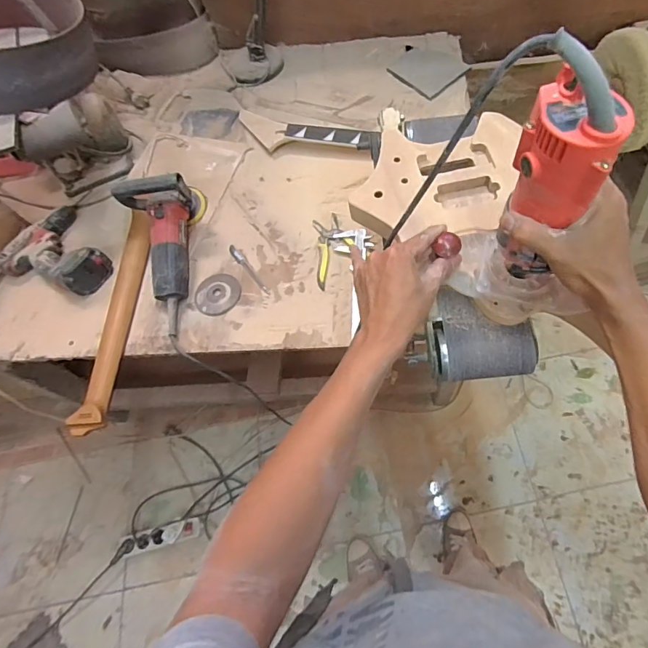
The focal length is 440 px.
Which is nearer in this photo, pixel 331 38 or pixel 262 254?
pixel 262 254

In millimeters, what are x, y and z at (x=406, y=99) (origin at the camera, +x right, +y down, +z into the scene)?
(205, -550, 999)

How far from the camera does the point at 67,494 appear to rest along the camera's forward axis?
1.519 m

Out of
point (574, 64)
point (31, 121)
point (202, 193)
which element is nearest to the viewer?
point (574, 64)

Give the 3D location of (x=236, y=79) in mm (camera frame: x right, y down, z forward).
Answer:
(-222, -639, 1118)

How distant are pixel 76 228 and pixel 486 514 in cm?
128.3

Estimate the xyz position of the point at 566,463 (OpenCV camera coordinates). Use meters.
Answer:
(0.731, 0.412, 1.282)

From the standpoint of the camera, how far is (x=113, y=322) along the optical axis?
0.895m

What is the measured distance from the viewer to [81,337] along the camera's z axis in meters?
0.905

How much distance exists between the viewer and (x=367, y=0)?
101.1cm

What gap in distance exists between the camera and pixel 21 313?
0.935 meters

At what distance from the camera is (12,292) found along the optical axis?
0.969 metres

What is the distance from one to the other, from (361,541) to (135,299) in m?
0.905

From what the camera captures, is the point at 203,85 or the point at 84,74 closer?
the point at 84,74

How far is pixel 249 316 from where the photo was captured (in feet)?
2.823

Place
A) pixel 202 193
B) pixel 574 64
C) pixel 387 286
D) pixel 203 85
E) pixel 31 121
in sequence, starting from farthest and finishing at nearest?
pixel 203 85 > pixel 202 193 > pixel 31 121 > pixel 387 286 > pixel 574 64

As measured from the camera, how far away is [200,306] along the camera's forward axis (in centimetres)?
88.2

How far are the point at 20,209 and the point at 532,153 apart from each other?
1.059m

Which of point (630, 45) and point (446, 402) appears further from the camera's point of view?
point (446, 402)

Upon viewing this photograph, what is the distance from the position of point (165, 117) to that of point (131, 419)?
3.171 feet

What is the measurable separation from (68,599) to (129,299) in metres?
0.986

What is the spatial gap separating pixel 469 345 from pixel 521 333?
62mm

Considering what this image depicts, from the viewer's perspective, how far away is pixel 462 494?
1.312 m
